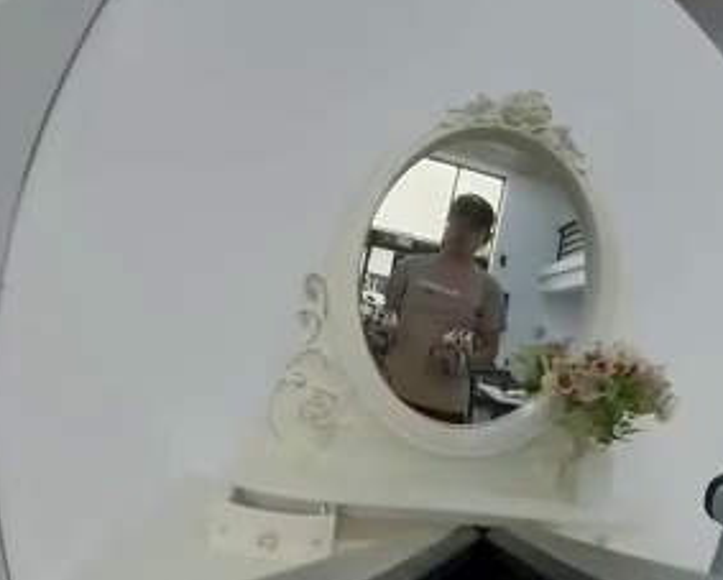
What is the depth value of the spot at pixel [307, 527] (cm)?
Answer: 47.8
What is the depth value of the spot at pixel [251, 397] (cm)?
Answer: 67.5
What is the depth value of the spot at pixel [312, 284] (cm)?
Answer: 67.7
What is the depth value of the spot at pixel [691, 177] (cm)?
Answer: 72.4
